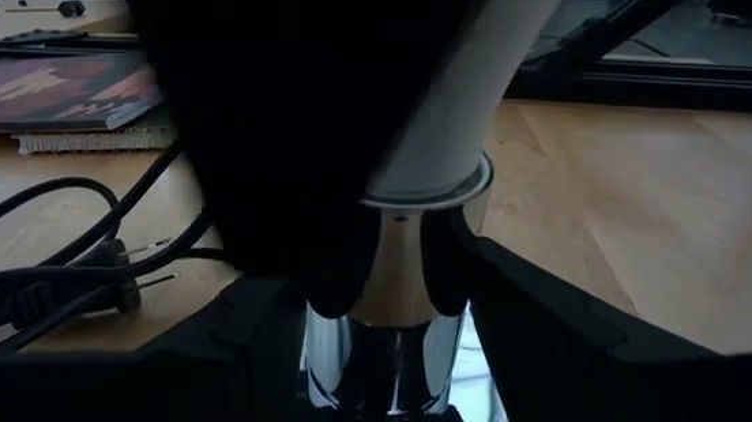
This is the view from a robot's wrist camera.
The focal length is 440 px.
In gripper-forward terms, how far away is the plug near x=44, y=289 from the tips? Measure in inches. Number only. 1.0
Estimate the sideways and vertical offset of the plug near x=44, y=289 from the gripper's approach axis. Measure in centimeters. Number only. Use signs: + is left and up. 11.0, -2.8
